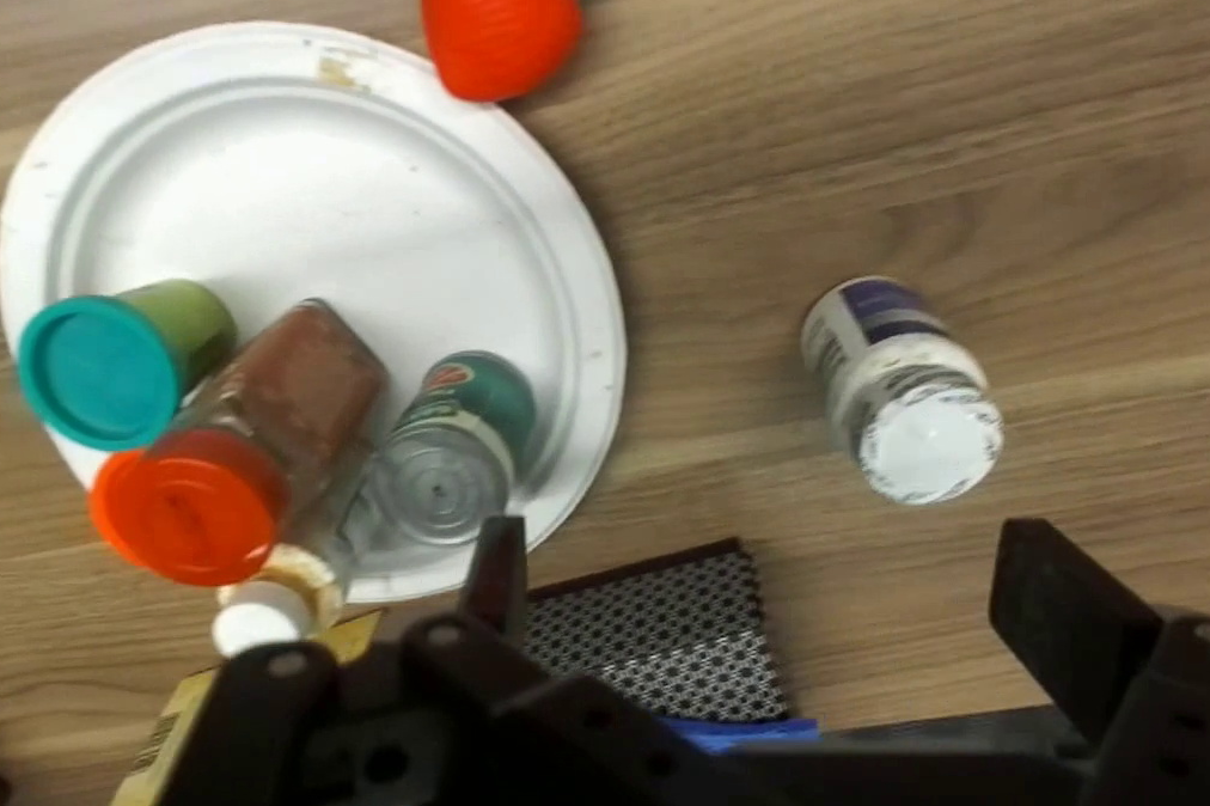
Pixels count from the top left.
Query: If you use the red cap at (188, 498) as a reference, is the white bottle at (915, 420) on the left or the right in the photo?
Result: right
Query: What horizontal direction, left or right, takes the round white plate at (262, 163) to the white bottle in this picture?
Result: right
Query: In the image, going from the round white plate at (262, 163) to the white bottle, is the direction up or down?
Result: down
